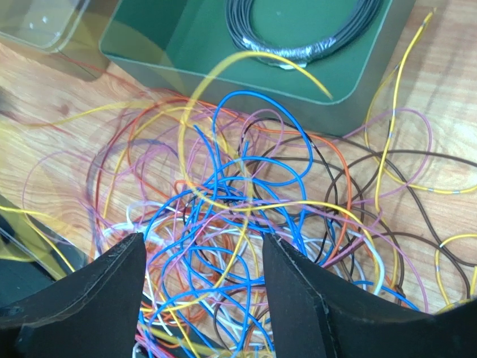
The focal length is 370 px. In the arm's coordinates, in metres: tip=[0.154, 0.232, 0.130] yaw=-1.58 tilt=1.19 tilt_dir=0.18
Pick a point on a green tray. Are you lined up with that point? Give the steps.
Green tray: at (166, 40)
Going straight down, the gripper lands at: (279, 268)
Gap right in the picture: about -0.088 m
Gap up in the picture: about 0.210 m
Picture right, in the arm's axes = (cos(yaw), sin(yaw)) = (cos(-1.58), sin(-1.58)) = (-0.009, -1.000)
Picture up, in the arm's axes = (-sin(yaw), cos(yaw)) = (1.000, -0.009)
Move = gap right * picture right + gap up * picture up = -0.088 * (-0.009, -1.000) + 0.210 * (1.000, -0.009) = (0.211, 0.086) m
Goal = tip + move = (0.154, 0.232) + (0.211, 0.086) = (0.365, 0.318) m
Length of the move = sqrt(0.211^2 + 0.086^2) = 0.228 m
Lined up (within 0.02 m)? 0.228 >= 0.02, so no
